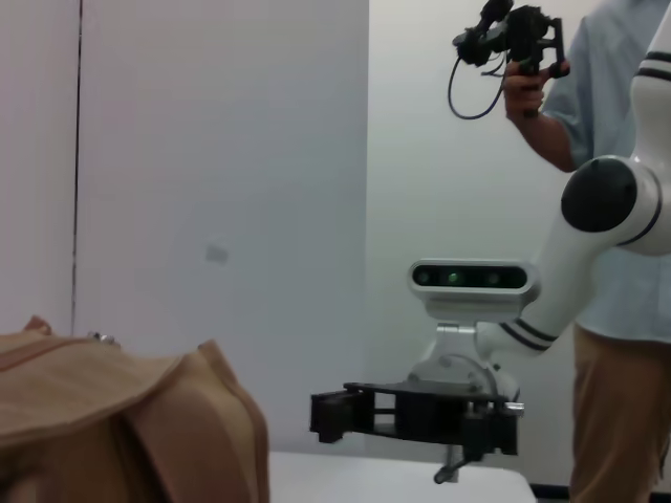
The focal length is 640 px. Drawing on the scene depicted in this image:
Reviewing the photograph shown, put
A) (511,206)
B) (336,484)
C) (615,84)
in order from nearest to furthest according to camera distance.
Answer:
(336,484)
(615,84)
(511,206)

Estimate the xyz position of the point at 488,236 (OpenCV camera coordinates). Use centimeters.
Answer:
(51.0, -5.8, 204.8)

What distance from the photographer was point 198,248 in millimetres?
910

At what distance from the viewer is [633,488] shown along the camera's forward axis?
3.799ft

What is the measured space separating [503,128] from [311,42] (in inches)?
49.92

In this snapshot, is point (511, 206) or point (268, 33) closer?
point (268, 33)

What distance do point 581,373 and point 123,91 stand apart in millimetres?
923

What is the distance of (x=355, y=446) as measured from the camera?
92.2 cm

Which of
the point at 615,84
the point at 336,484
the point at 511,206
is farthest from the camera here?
the point at 511,206

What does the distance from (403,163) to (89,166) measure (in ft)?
4.19

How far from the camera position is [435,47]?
2.04m

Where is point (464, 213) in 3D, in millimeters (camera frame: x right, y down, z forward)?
(435, -131, 2037)

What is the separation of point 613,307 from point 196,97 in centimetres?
77.9

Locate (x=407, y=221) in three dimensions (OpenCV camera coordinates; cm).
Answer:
(25.4, -10.6, 205.5)

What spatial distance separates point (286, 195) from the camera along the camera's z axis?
35.14 inches

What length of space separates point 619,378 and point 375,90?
48.73 inches

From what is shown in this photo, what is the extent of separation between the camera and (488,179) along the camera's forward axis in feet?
6.63

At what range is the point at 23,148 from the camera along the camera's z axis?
0.77 metres

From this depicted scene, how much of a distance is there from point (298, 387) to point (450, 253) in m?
1.24

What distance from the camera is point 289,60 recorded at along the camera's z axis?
0.88 metres

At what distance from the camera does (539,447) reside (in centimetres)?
223.7

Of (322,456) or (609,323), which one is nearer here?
(322,456)

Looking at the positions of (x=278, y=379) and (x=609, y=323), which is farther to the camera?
(x=609, y=323)
